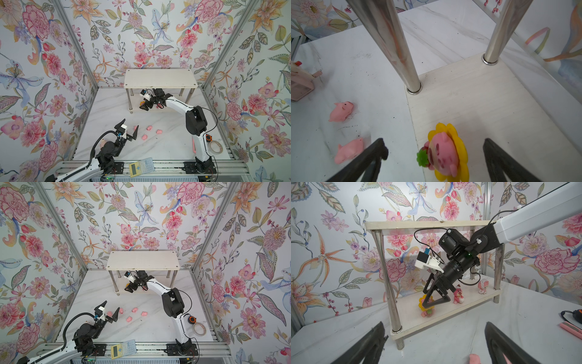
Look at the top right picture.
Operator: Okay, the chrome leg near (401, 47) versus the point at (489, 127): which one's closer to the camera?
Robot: the chrome leg near (401, 47)
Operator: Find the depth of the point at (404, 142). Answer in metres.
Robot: 0.215 metres
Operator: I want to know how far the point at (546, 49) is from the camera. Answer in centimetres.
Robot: 28.0 centimetres
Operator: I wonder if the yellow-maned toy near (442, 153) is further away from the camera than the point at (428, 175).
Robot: no
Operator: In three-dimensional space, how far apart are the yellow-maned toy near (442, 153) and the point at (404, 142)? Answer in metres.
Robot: 0.146 metres
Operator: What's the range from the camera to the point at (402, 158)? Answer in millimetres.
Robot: 203 millimetres
